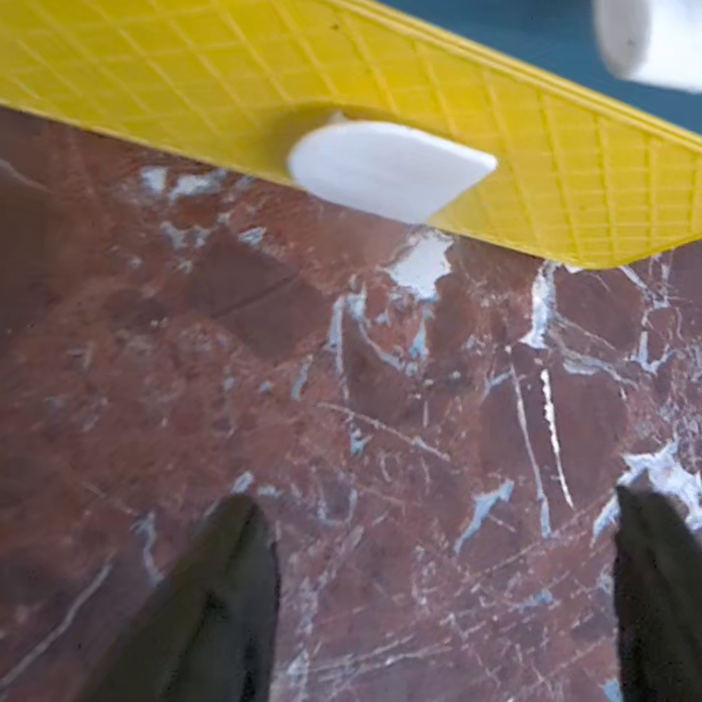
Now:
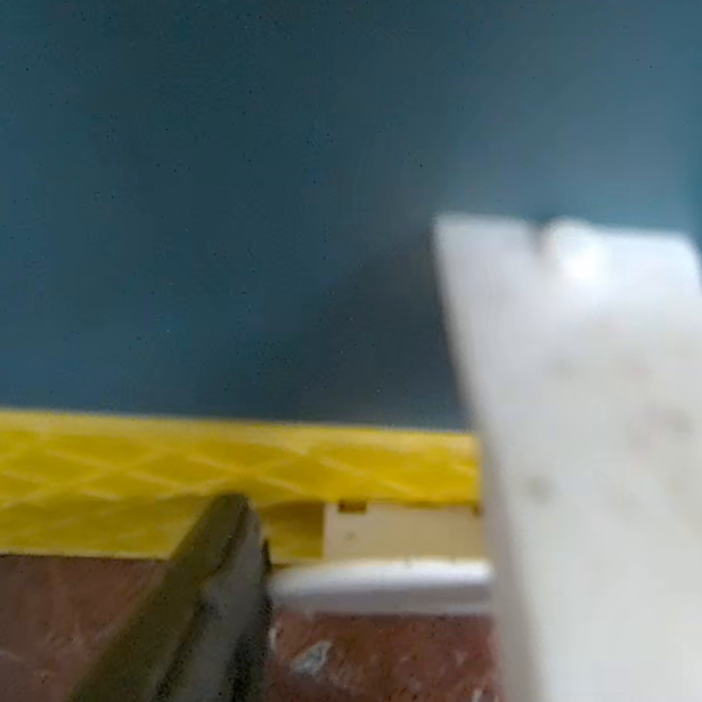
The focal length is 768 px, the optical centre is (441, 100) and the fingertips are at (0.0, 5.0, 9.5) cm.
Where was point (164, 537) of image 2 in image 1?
[196, 120]
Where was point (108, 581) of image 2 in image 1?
[114, 156]
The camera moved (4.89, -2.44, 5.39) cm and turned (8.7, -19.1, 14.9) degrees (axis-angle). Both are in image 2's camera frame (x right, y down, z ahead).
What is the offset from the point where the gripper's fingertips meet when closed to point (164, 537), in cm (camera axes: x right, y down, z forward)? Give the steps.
In image 1: (196, 120)
Lens distortion: small
Without the rotation = (196, 120) rotated by (-8.7, 19.1, -14.9) degrees = (483, 263)
Parallax in x = 483 - 164 = 319 px
Pixels from centre = 483 - 441 = 42 px
Depth = (focal length * move right - pixels from centre * move ahead) / parallax = (768 * 4.89 - 42 * 5.39) / 319 = (3755.52 - 226.38) / 319 = 3529.14 / 319 = 11.1 cm
Right of the camera ~ -4.0 cm
Down from the camera ~ 5.9 cm
From the fingertips = (right, down, depth) - fingertips = (-4.0, 5.9, 11.1) - (0.0, 5.0, 9.5) = (-4.0, 0.9, 1.6) cm
Would the fingertips close on that exact spot? maybe
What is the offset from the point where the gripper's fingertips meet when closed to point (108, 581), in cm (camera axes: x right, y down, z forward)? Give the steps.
In image 1: (114, 156)
Lens distortion: small
Without the rotation = (114, 156) rotated by (-8.7, 19.1, -14.9) degrees = (419, 313)
Parallax in x = 419 - 108 = 311 px
Pixels from centre = 419 - 441 = -22 px
Depth = (focal length * move right - pixels from centre * move ahead) / parallax = (768 * 4.89 - (-22) * 5.39) / 311 = (3755.52 - (-118.58)) / 311 = 3874.1 / 311 = 12.5 cm
Right of the camera ~ -5.4 cm
Down from the camera ~ 7.4 cm
From the fingertips = (right, down, depth) - fingertips = (-5.4, 7.4, 12.5) - (0.0, 5.0, 9.5) = (-5.4, 2.4, 3.0) cm
Would the fingertips close on that exact spot? no
